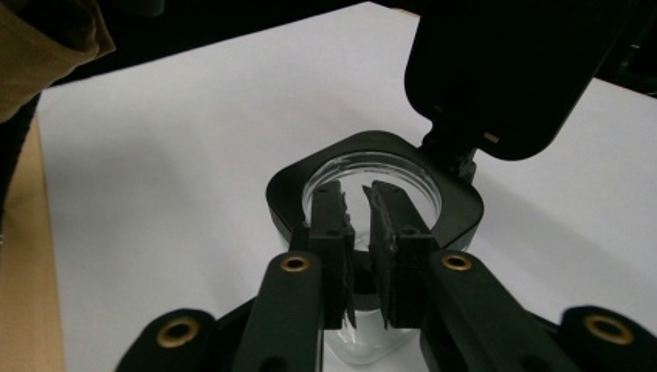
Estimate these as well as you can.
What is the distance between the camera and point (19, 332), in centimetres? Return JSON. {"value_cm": 18.7}
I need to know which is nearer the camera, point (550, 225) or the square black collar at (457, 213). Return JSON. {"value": "square black collar at (457, 213)"}
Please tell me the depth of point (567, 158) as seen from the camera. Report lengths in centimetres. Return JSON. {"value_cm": 26.9}
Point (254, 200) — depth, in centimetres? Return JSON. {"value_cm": 25.1}
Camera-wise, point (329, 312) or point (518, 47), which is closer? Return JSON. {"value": "point (329, 312)"}
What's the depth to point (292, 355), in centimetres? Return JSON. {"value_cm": 4.6}
